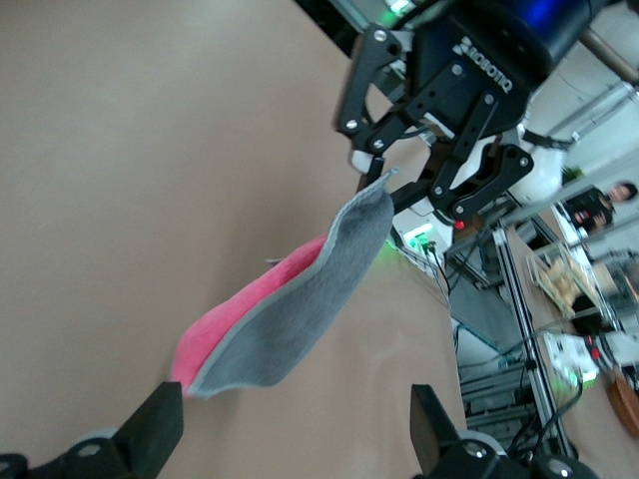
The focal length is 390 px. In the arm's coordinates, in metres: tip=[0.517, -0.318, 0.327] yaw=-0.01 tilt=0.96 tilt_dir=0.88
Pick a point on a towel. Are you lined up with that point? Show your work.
Towel: pixel (250, 341)
Going straight down, the gripper lands at: (81, 459)
Error right in the picture: about 0.024 m
Error up in the picture: about 0.051 m
Picture right, in the arm's axes = (cos(yaw), sin(yaw)) = (cos(-0.01), sin(-0.01)) = (1.000, -0.010)
Picture up, in the arm's axes = (-sin(yaw), cos(yaw)) = (0.010, 1.000)
Move = error right * picture right + error up * picture up = 0.024 * (1.000, -0.010) + 0.051 * (0.010, 1.000) = (0.025, 0.051) m
New position = tip + move = (0.517, -0.318) + (0.025, 0.051) = (0.542, -0.267) m
Distance to move = sqrt(0.025^2 + 0.051^2) = 0.057 m
Lined up (within 0.02 m)? 0.057 >= 0.02, so no
